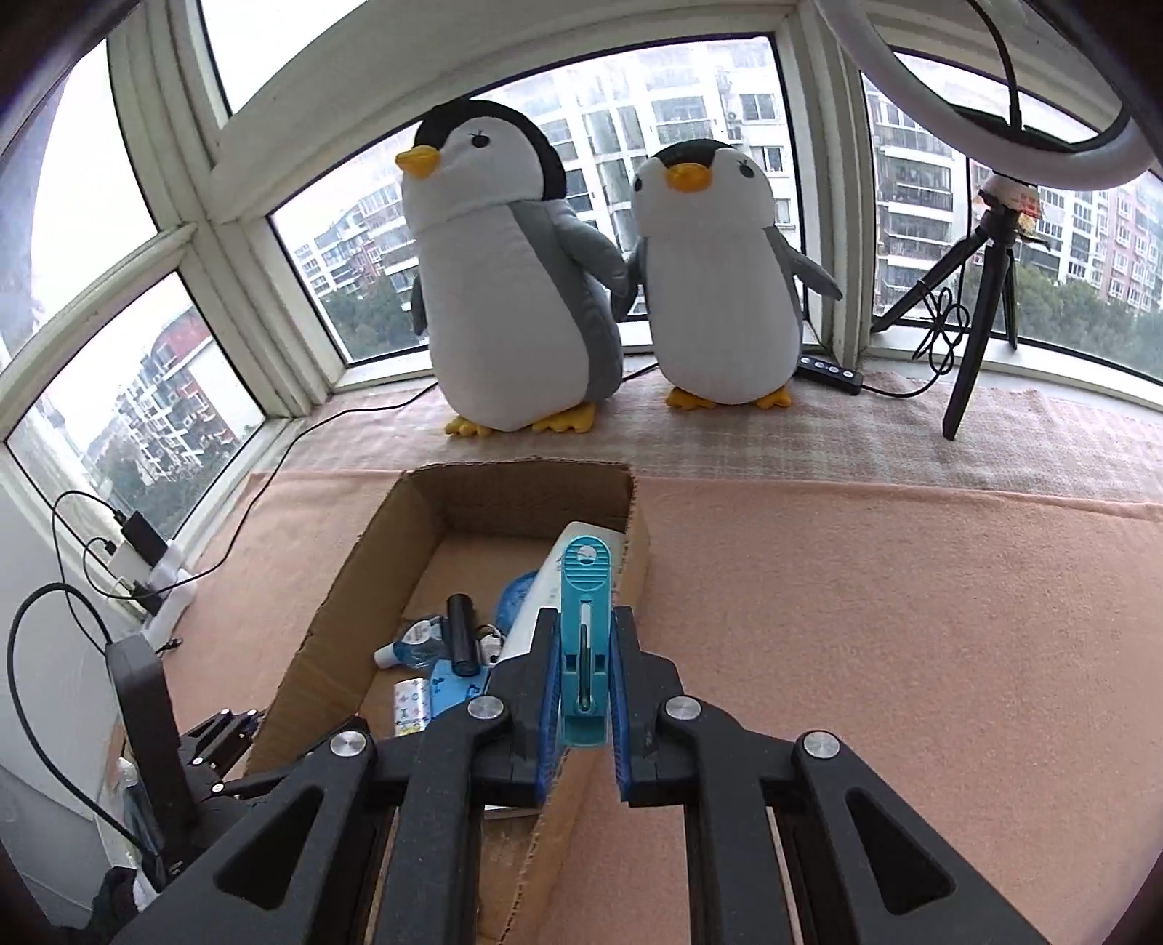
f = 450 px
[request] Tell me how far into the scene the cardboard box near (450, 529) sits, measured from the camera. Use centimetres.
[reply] 32.8 centimetres.
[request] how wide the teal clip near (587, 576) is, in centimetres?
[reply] 1.2 centimetres.
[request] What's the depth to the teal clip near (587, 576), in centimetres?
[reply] 11.0 centimetres.
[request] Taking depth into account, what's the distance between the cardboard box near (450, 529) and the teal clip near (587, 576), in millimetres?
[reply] 241 millimetres.
